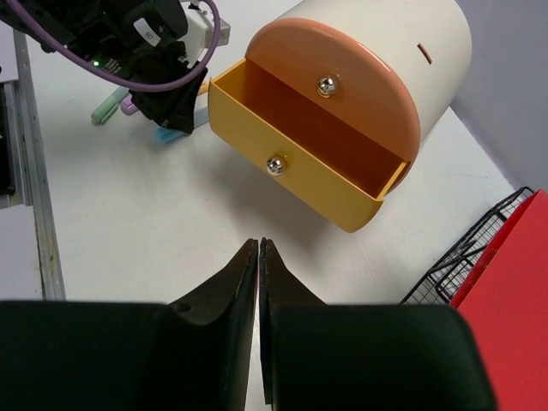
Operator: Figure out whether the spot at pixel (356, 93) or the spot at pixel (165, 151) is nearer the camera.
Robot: spot at pixel (356, 93)
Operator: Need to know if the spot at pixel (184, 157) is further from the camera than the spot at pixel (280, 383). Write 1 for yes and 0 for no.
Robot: 1
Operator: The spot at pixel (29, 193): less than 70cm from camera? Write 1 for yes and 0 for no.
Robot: 1
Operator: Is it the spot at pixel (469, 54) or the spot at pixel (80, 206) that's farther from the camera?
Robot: spot at pixel (80, 206)
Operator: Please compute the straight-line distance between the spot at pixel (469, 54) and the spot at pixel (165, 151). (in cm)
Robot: 42.5
